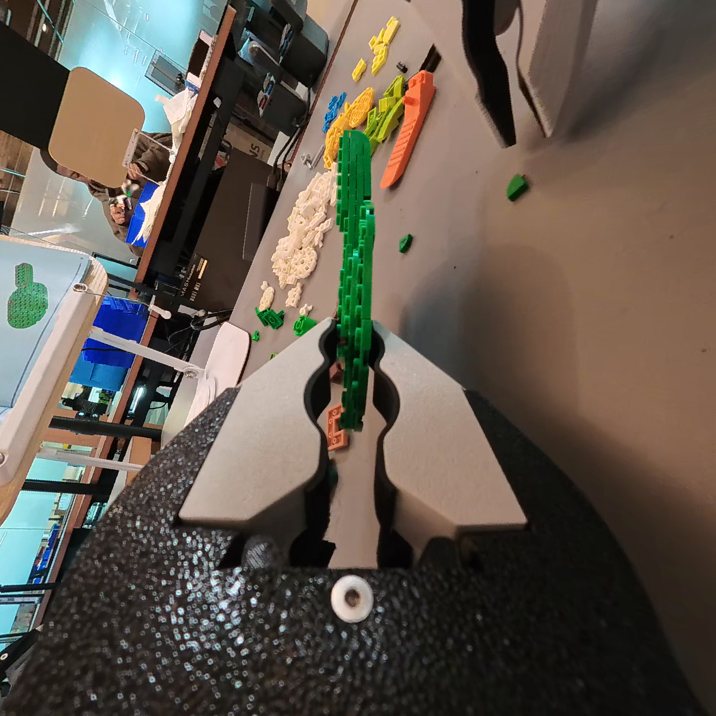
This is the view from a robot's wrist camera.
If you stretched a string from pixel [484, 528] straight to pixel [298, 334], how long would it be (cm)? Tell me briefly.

The straight-line distance between pixel [484, 528] and pixel [298, 334] is 20.8 centimeters.

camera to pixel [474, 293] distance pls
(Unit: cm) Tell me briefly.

The depth of pixel [474, 293] is 14.8 centimeters.

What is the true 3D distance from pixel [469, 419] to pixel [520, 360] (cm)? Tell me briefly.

Going straight from pixel [469, 419] to pixel [520, 360] covers 4.9 centimeters.

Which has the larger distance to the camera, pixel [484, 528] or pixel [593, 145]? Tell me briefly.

Between pixel [484, 528] and pixel [593, 145], the greater distance from the camera belongs to pixel [593, 145].

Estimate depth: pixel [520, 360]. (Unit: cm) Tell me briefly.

In this image, the depth of pixel [520, 360] is roughly 12.3 centimeters.

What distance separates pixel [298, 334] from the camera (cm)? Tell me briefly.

The estimated depth of pixel [298, 334] from the camera is 25.5 centimeters.

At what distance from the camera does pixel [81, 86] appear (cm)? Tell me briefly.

Along the camera's viewing axis, pixel [81, 86] is 119.0 centimeters out.

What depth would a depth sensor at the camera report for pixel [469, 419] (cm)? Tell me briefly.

Pixel [469, 419] sits 8.6 centimeters from the camera.

